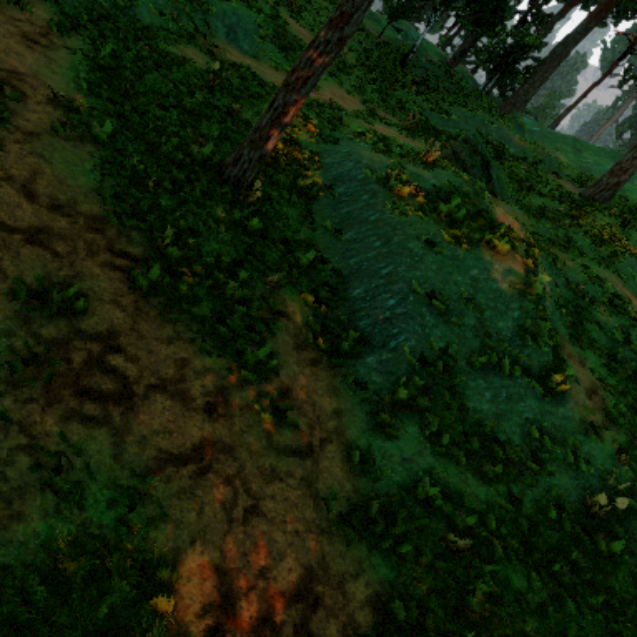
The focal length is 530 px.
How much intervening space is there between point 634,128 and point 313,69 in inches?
3431

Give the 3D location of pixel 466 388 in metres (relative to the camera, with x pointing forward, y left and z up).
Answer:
(10.90, -2.80, -1.35)

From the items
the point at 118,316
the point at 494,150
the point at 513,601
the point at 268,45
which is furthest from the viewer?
the point at 494,150

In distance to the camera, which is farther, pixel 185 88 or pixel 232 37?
pixel 232 37

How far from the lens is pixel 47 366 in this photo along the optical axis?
20.7ft

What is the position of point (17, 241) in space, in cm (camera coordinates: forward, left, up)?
(732, 446, 114)

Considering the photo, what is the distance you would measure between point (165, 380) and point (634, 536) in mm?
8728

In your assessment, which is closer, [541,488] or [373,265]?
[541,488]

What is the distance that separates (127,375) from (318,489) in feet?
10.8

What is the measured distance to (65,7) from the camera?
13.5 metres

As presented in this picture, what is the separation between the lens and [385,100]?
25646 millimetres

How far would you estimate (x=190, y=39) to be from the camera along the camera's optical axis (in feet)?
53.5

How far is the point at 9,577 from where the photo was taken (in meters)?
4.57

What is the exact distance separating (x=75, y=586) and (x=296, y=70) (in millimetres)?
9964

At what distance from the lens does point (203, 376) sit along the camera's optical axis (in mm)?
8075

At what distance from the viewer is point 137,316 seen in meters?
7.99

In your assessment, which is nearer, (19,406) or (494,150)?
(19,406)

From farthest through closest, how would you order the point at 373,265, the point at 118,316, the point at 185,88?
1. the point at 185,88
2. the point at 373,265
3. the point at 118,316

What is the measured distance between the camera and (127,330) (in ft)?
25.2

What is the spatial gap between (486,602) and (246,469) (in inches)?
150

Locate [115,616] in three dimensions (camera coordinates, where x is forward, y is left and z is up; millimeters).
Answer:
(5058, 2014, -2932)

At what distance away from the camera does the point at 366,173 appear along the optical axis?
14275mm

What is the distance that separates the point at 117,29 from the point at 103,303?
34.1ft
